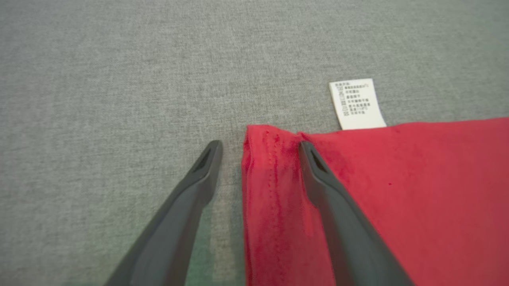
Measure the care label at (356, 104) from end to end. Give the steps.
True span: about 3.0 cm
Edges: (349, 79), (364, 128)
Apparent span = sqrt((364 - 349)^2 + (128 - 79)^2) = 51 px
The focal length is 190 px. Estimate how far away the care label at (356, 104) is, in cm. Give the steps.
Distance from the camera = focal length * true span / apparent span = 190 * 3.0 / 51 = 11.2 cm
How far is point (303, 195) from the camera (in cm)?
9.3
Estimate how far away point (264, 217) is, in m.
0.088
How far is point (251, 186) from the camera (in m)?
0.092
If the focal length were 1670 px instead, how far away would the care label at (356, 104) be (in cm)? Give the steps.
Distance from the camera = focal length * true span / apparent span = 1670 * 3.0 / 51 = 98.2 cm
